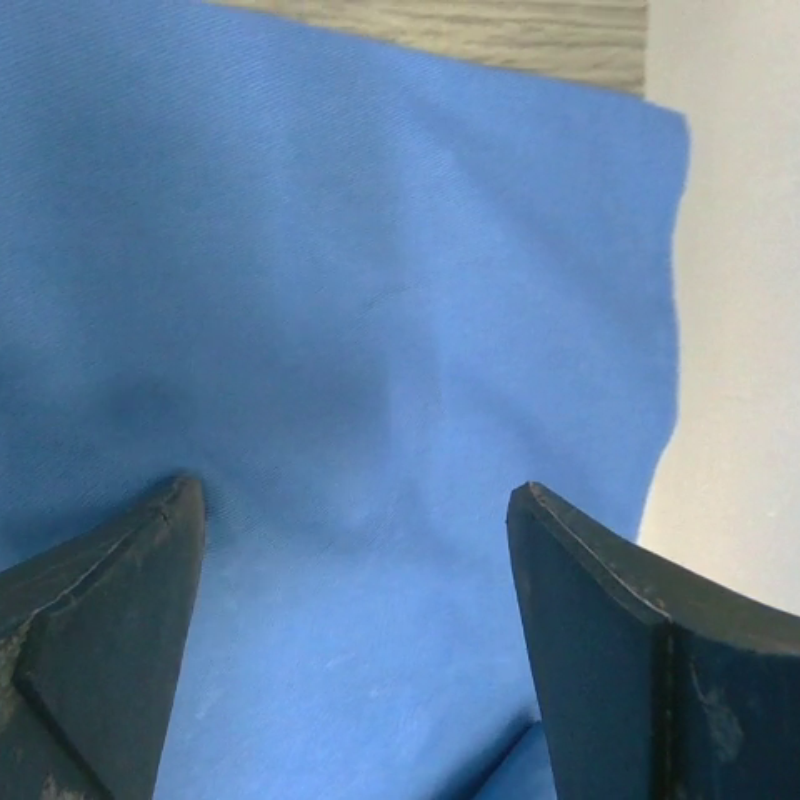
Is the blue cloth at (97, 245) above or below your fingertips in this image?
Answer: Above
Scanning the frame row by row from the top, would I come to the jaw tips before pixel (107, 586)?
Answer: Yes
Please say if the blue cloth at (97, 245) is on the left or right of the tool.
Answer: Left
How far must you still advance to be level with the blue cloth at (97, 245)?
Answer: 2.4 cm
